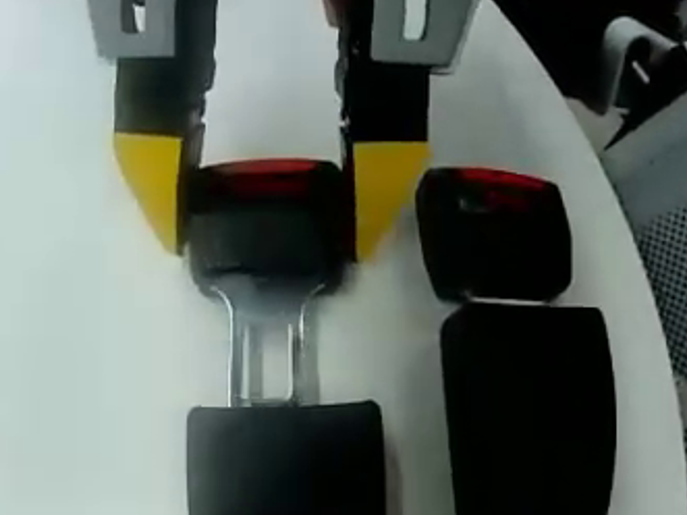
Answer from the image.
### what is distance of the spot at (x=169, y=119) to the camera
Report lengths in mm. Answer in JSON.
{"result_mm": 117}

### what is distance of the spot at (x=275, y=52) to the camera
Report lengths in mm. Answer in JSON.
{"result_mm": 216}

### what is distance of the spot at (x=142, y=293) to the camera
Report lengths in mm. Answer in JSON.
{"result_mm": 144}

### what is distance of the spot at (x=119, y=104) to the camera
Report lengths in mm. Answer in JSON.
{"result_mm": 113}

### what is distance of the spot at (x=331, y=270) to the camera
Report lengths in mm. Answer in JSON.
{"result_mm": 138}

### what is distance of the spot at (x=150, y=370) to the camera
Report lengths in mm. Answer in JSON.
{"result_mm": 130}

